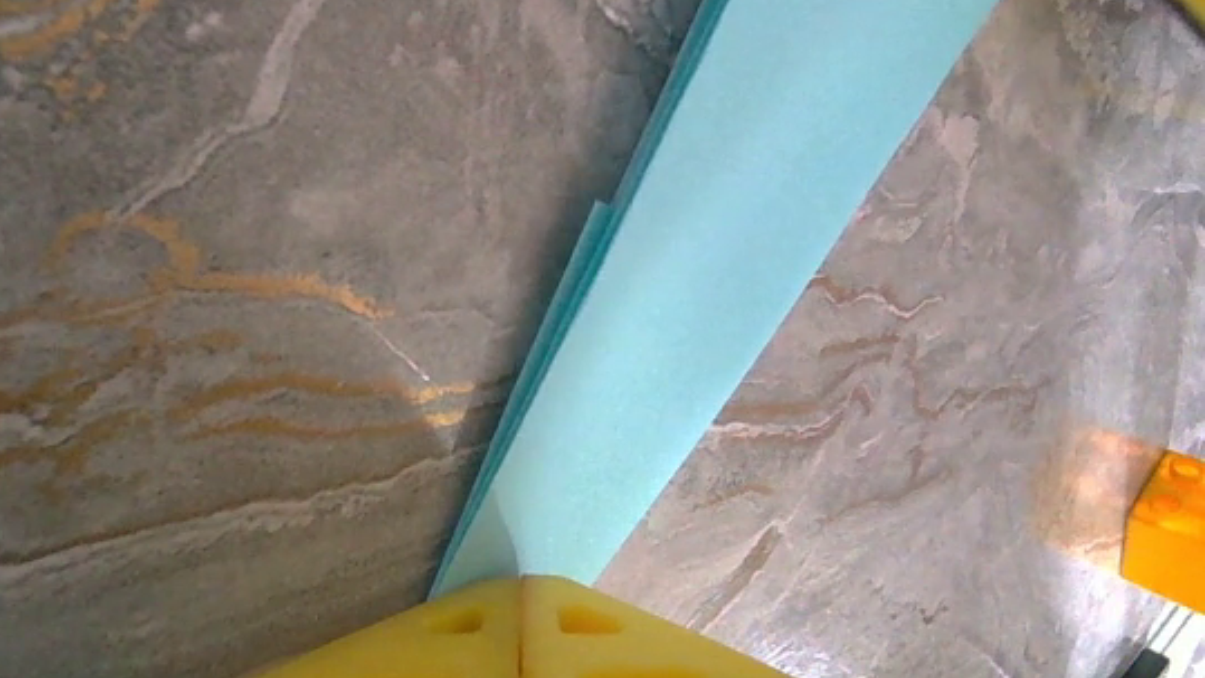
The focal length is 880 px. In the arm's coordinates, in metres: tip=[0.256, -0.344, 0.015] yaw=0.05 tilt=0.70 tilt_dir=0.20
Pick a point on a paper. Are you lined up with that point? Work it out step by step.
Paper: pixel (826, 121)
Going straight down, the gripper lands at: (503, 621)
Offset right in the image ~ 0.045 m
Offset up in the image ~ 0.049 m
Image right, in the arm's axes = (cos(yaw), sin(yaw)) = (cos(0.05), sin(0.05)) = (0.999, 0.050)
Image up, in the arm's axes = (-sin(yaw), cos(yaw)) = (-0.050, 0.999)
Move = offset right * image right + offset up * image up = 0.045 * (0.999, 0.050) + 0.049 * (-0.050, 0.999) = (0.043, 0.051) m
New position = tip + move = (0.256, -0.344) + (0.043, 0.051) = (0.299, -0.293) m
Length of the move = sqrt(0.043**2 + 0.051**2) = 0.067 m
Lined up (within 0.02 m)? 0.067 >= 0.02, so no
